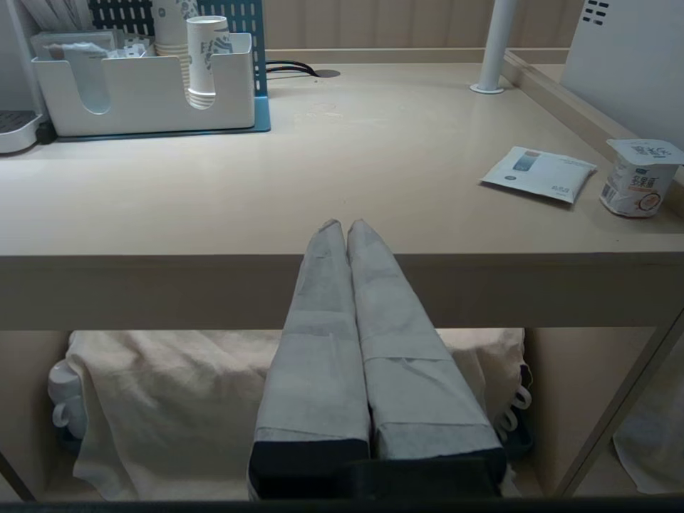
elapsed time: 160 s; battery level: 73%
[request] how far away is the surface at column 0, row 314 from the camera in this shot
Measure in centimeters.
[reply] 44.0 cm
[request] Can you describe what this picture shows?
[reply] A gripper with two pale, wrapped fingers reaches toward a light-coloured desk that has an organizer with paper cups, a flat packet and a small tub on it, with cloth-covered items underneath.
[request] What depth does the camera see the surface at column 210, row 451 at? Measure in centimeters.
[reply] 72.8 cm
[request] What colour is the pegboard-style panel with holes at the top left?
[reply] The panel with holes is blue.
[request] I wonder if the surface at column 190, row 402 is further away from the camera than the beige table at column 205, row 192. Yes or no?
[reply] yes
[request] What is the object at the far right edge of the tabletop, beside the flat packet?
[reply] It is a small white tub with a lid and printed label, which looks like a yogurt cup.
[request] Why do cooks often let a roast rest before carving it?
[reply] Resting lets the juices settle back through the meat, so less runs out when it is cut.
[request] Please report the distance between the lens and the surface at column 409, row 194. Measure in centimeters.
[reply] 50.8 cm
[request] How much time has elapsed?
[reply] The elapsed time is 160 seconds.
